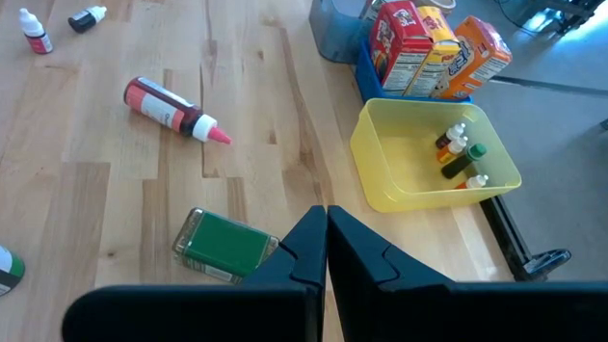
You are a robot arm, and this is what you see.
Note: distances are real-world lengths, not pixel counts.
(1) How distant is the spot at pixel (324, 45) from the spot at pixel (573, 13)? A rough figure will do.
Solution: Going straight from the spot at pixel (573, 13) to the spot at pixel (324, 45) covers 2.54 meters.
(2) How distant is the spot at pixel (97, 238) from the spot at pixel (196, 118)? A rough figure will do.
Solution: Going straight from the spot at pixel (196, 118) to the spot at pixel (97, 238) covers 0.14 meters.
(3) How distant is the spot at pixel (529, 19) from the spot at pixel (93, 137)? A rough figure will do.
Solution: Going straight from the spot at pixel (93, 137) to the spot at pixel (529, 19) covers 2.65 meters.
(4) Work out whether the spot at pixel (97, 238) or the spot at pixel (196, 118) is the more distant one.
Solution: Ranking the spot at pixel (97, 238) and the spot at pixel (196, 118) by depth, the farther comes out as the spot at pixel (196, 118).
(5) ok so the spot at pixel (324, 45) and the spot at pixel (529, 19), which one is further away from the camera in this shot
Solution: Between the spot at pixel (324, 45) and the spot at pixel (529, 19), the greater distance from the camera belongs to the spot at pixel (529, 19).
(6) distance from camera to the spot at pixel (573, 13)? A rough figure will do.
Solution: The distance between the camera and the spot at pixel (573, 13) comes out to 2.08 meters.
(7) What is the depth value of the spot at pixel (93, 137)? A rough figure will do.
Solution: The spot at pixel (93, 137) has a depth from the camera of 0.32 meters.
